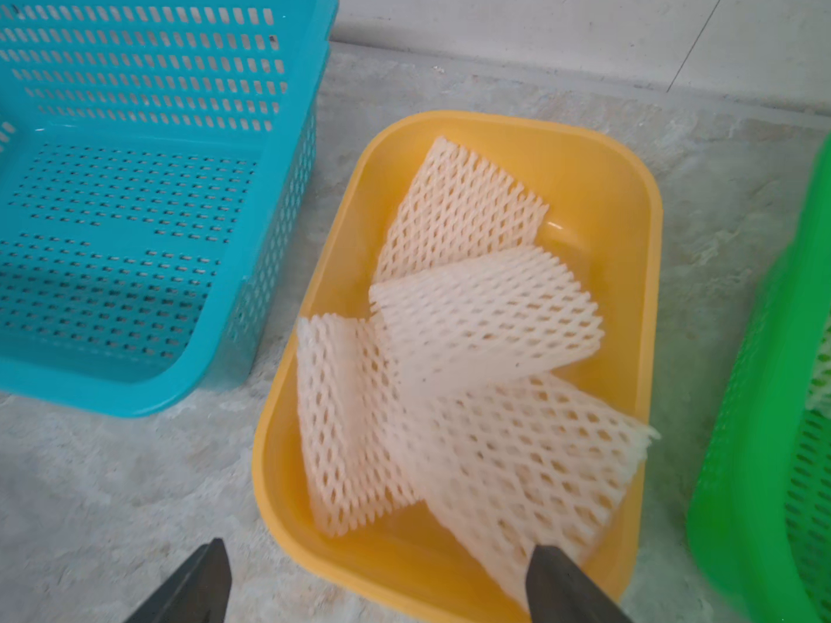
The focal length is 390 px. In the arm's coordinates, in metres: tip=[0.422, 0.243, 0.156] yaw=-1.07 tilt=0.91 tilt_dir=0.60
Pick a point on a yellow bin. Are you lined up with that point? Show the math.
Yellow bin: pixel (499, 122)
Spot straight below the gripper: (407, 547)
Gap right in the image ≈ 0.063 m
Gap up in the image ≈ 0.213 m
Image right, in the arm's axes = (cos(yaw), sin(yaw)) = (cos(-1.07), sin(-1.07)) = (0.480, -0.877)
Image up, in the arm's axes = (-sin(yaw), cos(yaw)) = (0.877, 0.480)
Move = gap right · image right + gap up · image up = 0.063 · (0.480, -0.877) + 0.213 · (0.877, 0.480) = (0.217, 0.047) m
Goal = tip + move = (0.422, 0.243) + (0.217, 0.047) = (0.639, 0.290) m
Distance to move = √(0.217² + 0.047²) = 0.222 m
Lined up (within 0.02 m)? 0.222 ≥ 0.02, so no
